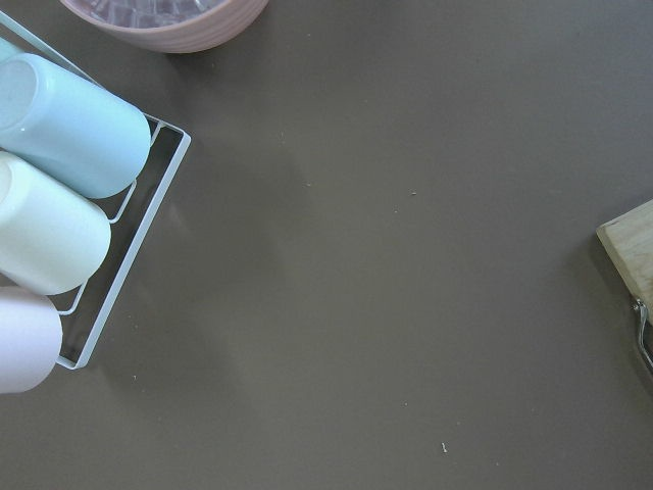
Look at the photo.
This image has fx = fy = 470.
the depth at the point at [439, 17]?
about 41.6 cm
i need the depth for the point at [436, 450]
about 37.4 cm
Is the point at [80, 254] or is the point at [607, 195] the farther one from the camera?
the point at [607, 195]
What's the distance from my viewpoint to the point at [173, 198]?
about 42.0 cm
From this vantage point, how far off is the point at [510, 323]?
about 38.0 cm
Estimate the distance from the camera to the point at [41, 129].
about 28.3 cm
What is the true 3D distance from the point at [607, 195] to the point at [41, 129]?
about 41.2 cm
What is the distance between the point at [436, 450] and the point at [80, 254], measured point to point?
about 30.1 cm
